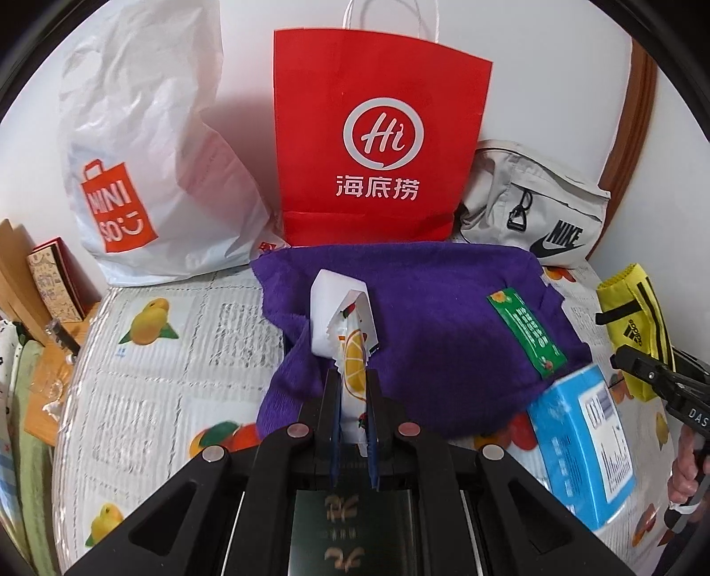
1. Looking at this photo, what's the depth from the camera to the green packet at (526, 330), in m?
around 0.274 meters
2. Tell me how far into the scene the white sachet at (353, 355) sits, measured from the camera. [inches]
around 5.0 inches
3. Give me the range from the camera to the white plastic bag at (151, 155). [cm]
around 15.1 centimeters
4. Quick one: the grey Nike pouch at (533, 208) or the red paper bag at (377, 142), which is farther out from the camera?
the grey Nike pouch
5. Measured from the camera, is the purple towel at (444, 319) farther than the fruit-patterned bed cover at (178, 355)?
yes
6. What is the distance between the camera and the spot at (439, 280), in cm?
around 32.5 centimeters
